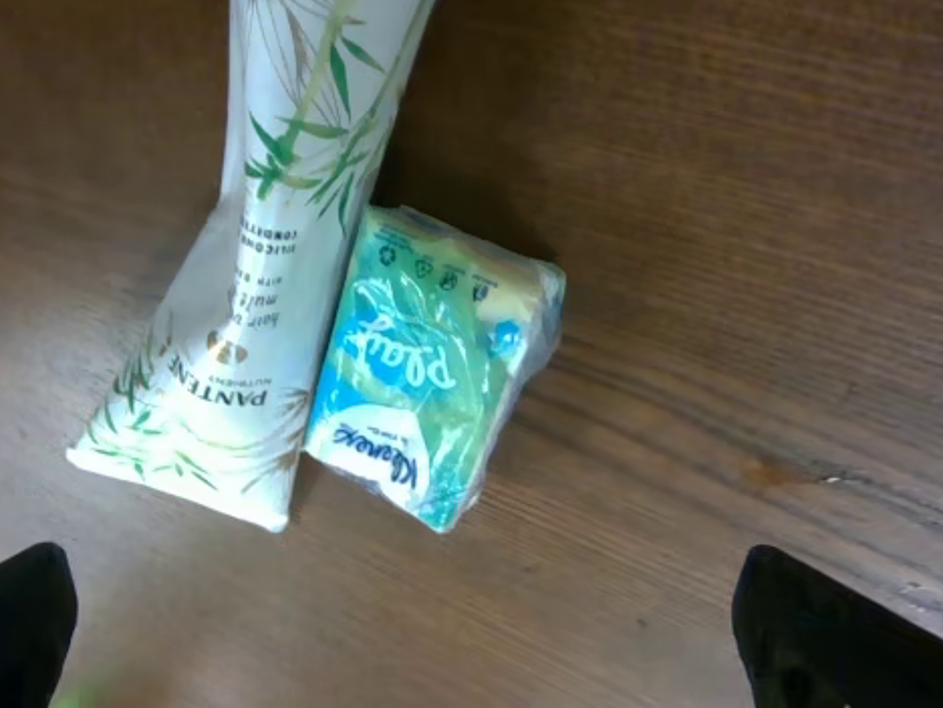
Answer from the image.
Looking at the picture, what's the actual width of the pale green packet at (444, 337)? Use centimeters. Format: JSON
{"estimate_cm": 4.9}
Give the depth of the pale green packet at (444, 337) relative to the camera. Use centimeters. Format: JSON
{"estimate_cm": 15.7}
